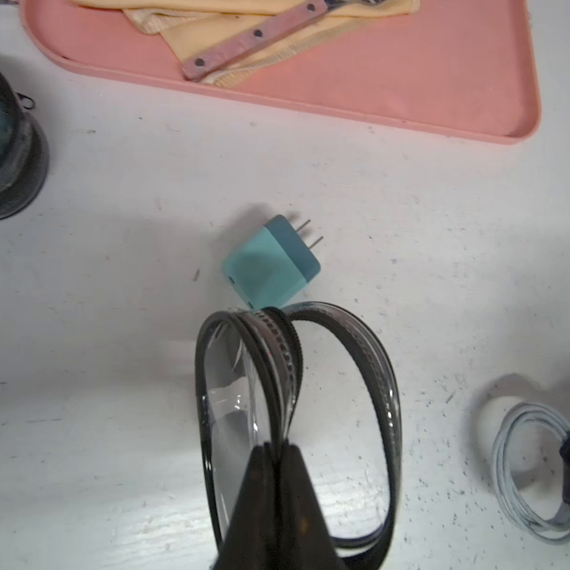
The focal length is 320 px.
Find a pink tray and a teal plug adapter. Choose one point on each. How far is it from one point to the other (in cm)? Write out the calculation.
Pink tray: pixel (435, 84), depth ≈ 26.0 cm
Teal plug adapter: pixel (271, 269), depth ≈ 18.0 cm
Gap in the image plane ≈ 19.5 cm
Depth gap = 26.0 - 18.0 = 8.0 cm
Total distance = sqrt(gap in the image plane^2 + depth gap^2) = sqrt(19.5^2 + 8.0^2) = 21.1 cm
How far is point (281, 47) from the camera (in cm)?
22.7
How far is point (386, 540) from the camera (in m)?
0.128
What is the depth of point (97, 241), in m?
0.188
